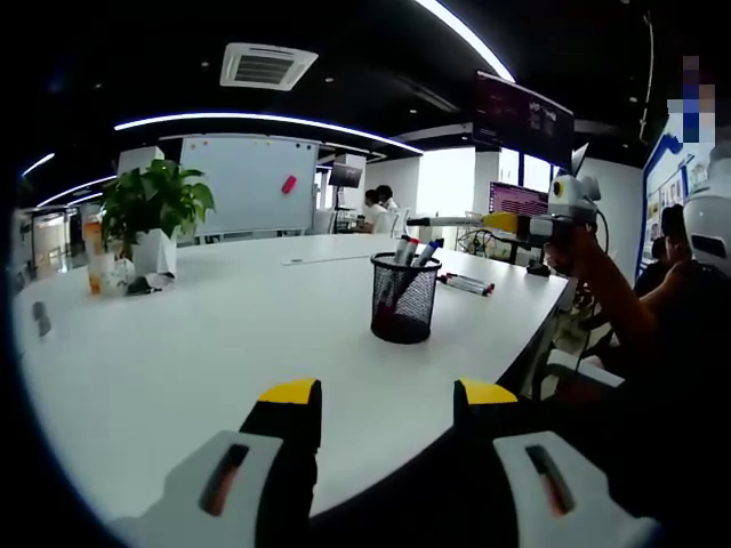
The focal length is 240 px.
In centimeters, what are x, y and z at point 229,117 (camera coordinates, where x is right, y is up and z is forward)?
(-274.3, 287.7, 296.7)

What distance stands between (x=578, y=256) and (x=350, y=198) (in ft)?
20.539

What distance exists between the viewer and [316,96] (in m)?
3.050

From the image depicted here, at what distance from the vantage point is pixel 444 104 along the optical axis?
11.070ft

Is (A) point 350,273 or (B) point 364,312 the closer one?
(B) point 364,312

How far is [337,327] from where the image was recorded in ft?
1.078

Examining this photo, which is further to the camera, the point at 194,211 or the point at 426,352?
the point at 194,211

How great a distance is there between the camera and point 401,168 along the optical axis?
598.5 centimetres

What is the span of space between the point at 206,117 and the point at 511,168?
587.9cm

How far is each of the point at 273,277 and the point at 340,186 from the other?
3.439 m

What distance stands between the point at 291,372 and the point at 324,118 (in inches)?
202.60

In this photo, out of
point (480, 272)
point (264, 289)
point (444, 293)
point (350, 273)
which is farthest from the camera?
point (480, 272)

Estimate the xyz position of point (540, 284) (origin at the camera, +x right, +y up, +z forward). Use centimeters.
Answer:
(47.2, -2.3, 60.4)

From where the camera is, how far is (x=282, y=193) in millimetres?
1348

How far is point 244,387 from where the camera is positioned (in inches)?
7.34

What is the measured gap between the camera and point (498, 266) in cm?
81.8

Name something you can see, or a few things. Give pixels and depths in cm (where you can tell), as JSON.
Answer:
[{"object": "white table", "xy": [206, 343], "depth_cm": 23.9}, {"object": "black mesh pen holder", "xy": [404, 299]}, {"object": "potted plant", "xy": [154, 206]}]

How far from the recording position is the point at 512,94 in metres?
0.758
